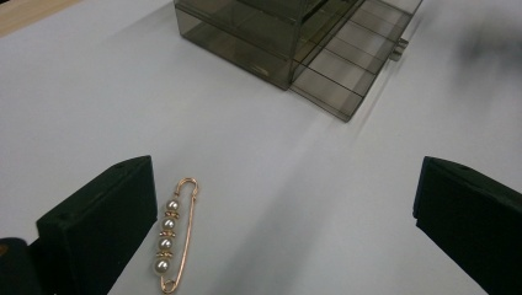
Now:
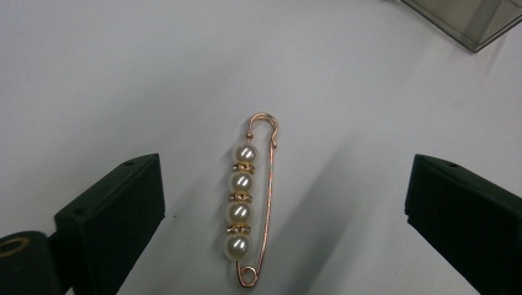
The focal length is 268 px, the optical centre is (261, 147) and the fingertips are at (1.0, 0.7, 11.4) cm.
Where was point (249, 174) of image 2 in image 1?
[174, 218]
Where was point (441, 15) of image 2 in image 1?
[323, 99]
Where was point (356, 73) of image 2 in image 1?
[259, 144]
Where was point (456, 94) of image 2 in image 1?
[332, 152]
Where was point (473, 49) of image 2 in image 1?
[346, 120]
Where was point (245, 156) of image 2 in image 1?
[172, 206]
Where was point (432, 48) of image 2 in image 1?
[316, 121]
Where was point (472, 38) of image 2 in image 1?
[345, 113]
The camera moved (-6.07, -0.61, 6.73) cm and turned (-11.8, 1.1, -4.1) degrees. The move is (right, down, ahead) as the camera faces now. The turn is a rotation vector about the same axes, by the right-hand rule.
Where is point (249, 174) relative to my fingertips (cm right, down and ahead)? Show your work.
Match in image 1: (174, 218)
Lens distortion: small
Corrected for the turn = (174, 218) rotated by (11.8, -1.1, 4.1) degrees = (168, 155)
Shift in x = 168 - 249 = -81 px
Pixels from centre = 168 - 261 = -93 px
Depth = (focal length * move right - pixels from centre * move ahead) / shift = (268 * (-6.07) - (-93) * 6.73) / (-81) = (-1626.76 - (-625.89)) / (-81) = -1000.87 / (-81) = 12.4 cm
Right of the camera = (x - centre x) * depth / focal length = (249 - 261) * 12.4 / 268 = -0.6 cm
Down from the camera = (y - centre y) * depth / focal length = (174 - 147) * 12.4 / 268 = 1.2 cm
Offset = (right, down, depth) - fingertips = (-0.6, 1.2, 12.4) - (1.0, 0.7, 11.4) = (-1.6, 0.5, 1.0) cm
Between the fingers? maybe
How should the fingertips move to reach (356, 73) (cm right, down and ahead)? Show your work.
Match in image 1: (259, 144)
Lens distortion: small
Corrected for the turn = (259, 144) rotated by (11.8, -1.1, 4.1) degrees = (256, 88)
Shift in x = 256 - 356 = -100 px
Pixels from centre = 256 - 261 = -5 px
Depth = (focal length * move right - pixels from centre * move ahead) / shift = (268 * (-6.07) - (-5) * 6.73) / (-100) = (-1626.76 - (-33.65)) / (-100) = -1593.11 / (-100) = 15.9 cm
Right of the camera = (x - centre x) * depth / focal length = (356 - 261) * 15.9 / 268 = 5.6 cm
Down from the camera = (y - centre y) * depth / focal length = (73 - 147) * 15.9 / 268 = -4.4 cm
Offset = (right, down, depth) - fingertips = (5.6, -4.4, 15.9) - (1.0, 0.7, 11.4) = (4.6, -5.1, 4.5) cm
Between the fingers? no
